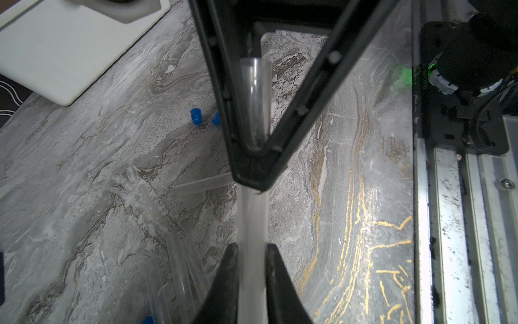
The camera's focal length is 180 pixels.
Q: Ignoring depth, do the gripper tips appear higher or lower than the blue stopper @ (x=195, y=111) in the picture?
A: lower
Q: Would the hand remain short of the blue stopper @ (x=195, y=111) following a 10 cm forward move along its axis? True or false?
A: true
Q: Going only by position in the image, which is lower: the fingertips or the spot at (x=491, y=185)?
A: the fingertips
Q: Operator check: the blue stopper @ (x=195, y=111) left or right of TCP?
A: left
